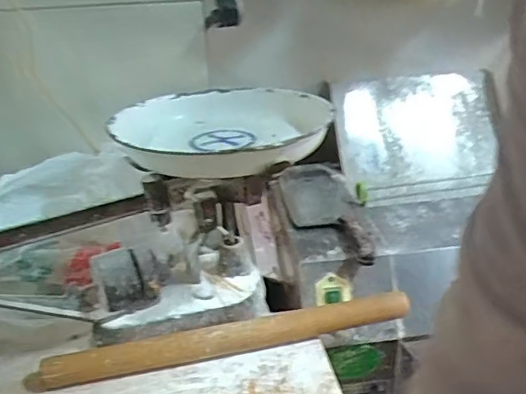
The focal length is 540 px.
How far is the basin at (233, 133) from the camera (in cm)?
66.5
